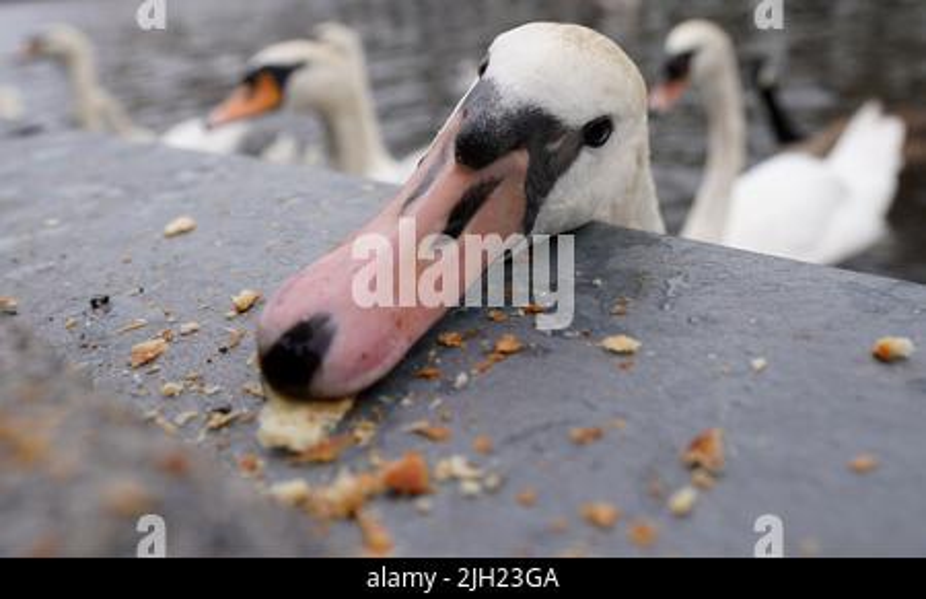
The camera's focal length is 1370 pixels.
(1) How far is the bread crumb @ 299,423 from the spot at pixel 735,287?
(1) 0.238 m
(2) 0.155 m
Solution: (2)
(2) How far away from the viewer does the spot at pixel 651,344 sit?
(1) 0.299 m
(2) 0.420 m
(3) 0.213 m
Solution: (2)
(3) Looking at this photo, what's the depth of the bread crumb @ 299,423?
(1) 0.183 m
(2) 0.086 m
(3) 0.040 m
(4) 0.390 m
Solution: (4)
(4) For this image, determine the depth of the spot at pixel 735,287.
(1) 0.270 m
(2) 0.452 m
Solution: (2)
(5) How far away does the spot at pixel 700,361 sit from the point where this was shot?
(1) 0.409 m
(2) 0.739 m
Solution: (1)
